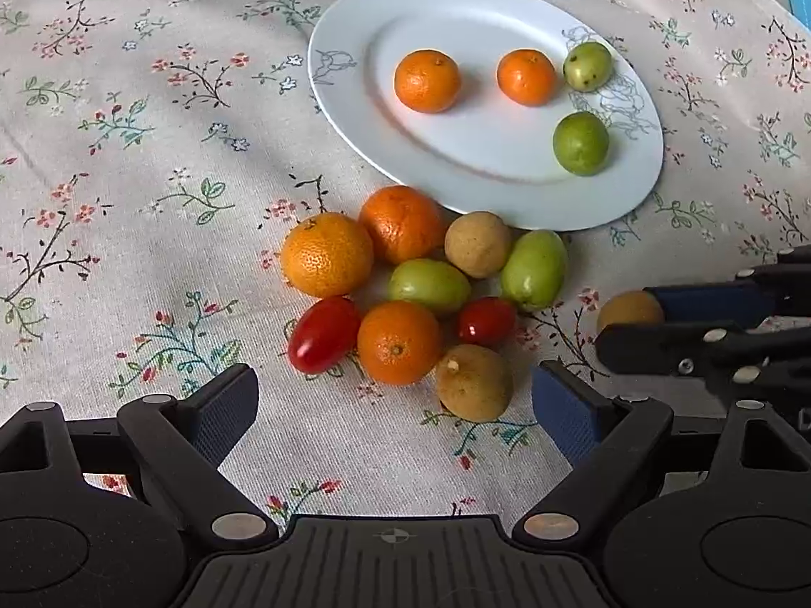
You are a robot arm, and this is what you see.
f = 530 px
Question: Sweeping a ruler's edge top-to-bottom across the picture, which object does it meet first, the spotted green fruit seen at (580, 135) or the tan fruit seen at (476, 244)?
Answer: the spotted green fruit

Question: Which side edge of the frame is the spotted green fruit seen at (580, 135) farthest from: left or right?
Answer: left

